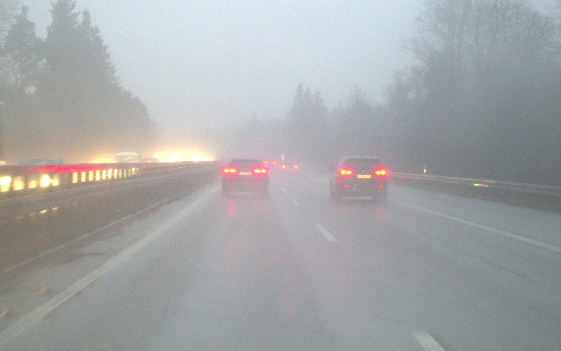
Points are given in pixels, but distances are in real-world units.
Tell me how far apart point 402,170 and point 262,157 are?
6637mm

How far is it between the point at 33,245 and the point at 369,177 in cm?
2506

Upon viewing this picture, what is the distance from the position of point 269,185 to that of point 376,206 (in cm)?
570

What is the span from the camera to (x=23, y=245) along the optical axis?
17.7 m

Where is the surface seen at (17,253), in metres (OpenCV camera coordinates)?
(-3.55, 1.04, 16.19)

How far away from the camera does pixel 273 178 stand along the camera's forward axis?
1812 inches

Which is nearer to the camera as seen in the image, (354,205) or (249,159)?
(354,205)

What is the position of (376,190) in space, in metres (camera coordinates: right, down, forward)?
(3.36, 0.51, 42.00)

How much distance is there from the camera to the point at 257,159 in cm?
4604

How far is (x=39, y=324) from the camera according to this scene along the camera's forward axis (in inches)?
432

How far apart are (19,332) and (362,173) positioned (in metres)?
31.8

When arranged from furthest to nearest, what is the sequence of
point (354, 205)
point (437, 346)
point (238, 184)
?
point (238, 184)
point (354, 205)
point (437, 346)

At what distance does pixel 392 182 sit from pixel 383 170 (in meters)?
0.51

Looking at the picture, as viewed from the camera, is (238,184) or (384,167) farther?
(238,184)

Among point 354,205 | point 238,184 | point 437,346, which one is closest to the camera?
point 437,346

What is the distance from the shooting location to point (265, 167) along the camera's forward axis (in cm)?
4613

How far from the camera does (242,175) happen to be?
46080 millimetres

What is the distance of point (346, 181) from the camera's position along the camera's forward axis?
42.0 metres

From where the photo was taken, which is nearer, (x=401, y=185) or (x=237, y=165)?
(x=401, y=185)

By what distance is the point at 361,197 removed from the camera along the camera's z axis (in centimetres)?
4188

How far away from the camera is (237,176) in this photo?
151 ft

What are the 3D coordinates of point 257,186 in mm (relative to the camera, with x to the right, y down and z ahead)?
(-872, 430, 46110)

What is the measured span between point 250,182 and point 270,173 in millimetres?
838
